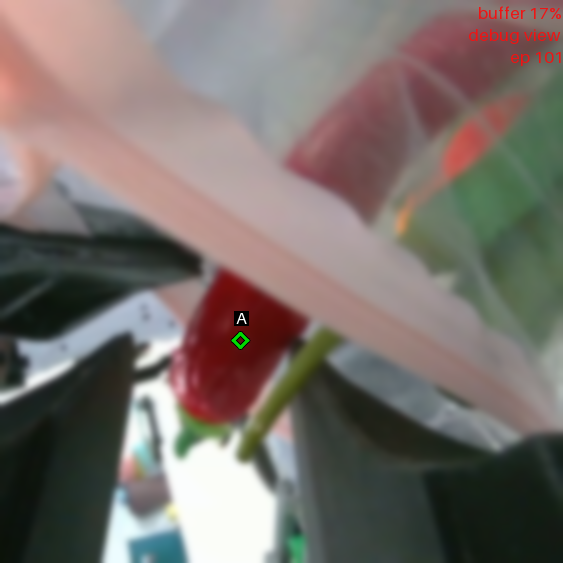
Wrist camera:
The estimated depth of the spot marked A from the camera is 14.4cm.
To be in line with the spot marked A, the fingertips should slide 0.9cm right.
